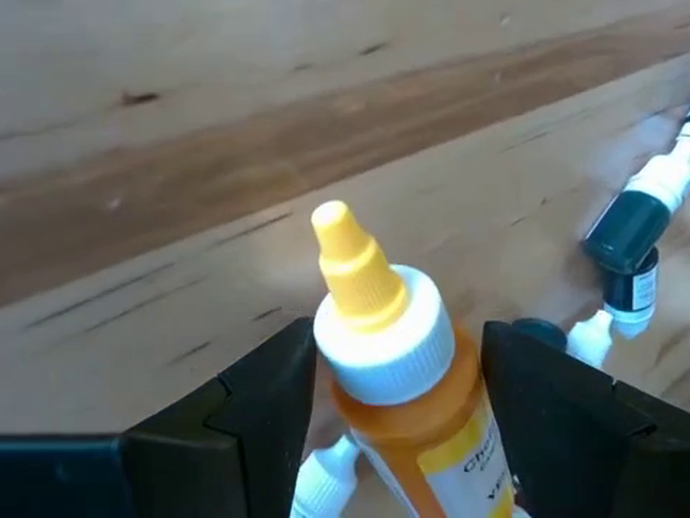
the yellow bottle seen at <398, 374> z distance from camera: 86 millimetres
pixel <680, 335> z distance from camera: 275 millimetres
pixel <601, 274> z distance from camera: 181 millimetres
pixel <117, 370> z distance from camera: 91 millimetres
pixel <210, 111> z distance from camera: 81 millimetres
pixel <98, 364> z distance from camera: 89 millimetres
pixel <210, 111> ↔ pixel <272, 279> distance: 37 millimetres
pixel <272, 279> depth from viewpoint: 101 millimetres
